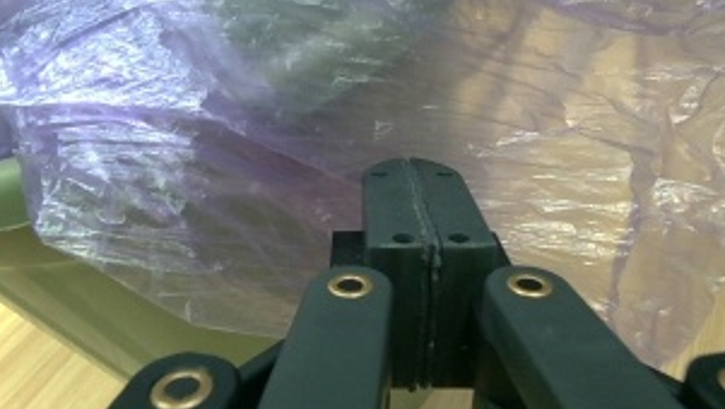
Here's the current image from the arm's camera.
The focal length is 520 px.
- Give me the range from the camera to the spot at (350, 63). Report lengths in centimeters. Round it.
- Approx. 11 cm
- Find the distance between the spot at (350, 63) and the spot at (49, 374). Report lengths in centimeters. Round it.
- Approx. 30 cm
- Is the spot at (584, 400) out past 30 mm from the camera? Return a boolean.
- True
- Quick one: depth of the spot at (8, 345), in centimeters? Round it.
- Approx. 33 cm
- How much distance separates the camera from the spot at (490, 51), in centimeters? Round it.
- Approx. 11 cm
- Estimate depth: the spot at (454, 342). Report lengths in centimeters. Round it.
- Approx. 9 cm
